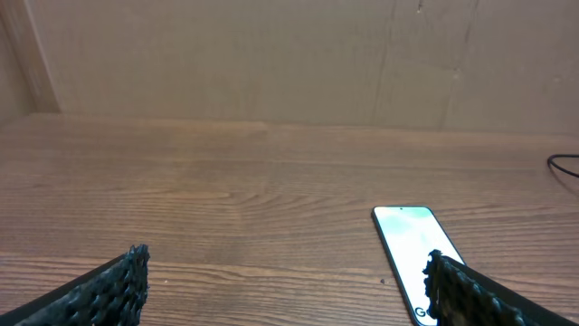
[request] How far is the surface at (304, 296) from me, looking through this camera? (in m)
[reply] 0.270 m
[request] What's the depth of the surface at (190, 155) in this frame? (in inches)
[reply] 19.2 in
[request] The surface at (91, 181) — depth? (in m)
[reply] 0.415 m
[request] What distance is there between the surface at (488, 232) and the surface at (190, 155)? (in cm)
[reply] 43.8 cm
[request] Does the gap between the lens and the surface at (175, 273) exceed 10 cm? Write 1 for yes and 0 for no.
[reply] 1
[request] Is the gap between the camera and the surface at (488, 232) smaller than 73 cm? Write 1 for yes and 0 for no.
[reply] 1
